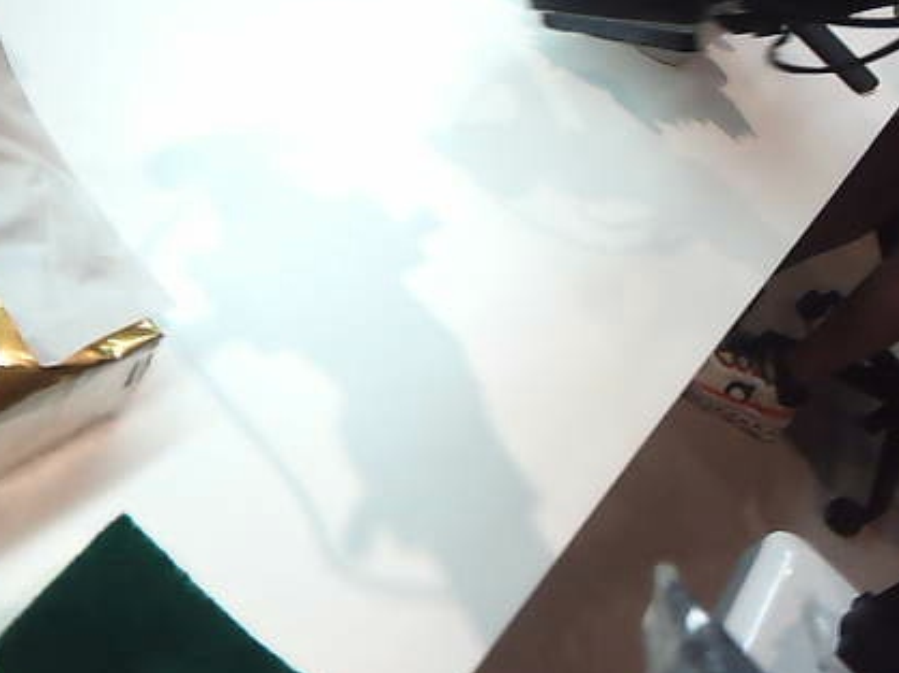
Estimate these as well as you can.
<question>What vertical jog, in the end effector's frame, puts the fingertips in line with the sponge?</question>
<answer>Down by 7.7 in</answer>
<question>Could you estimate how far the sponge is from the camera?</question>
<answer>Approximately 12.6 in</answer>
<question>how far sideways is the sponge from the tool tip</question>
<answer>Left by 3.3 in</answer>
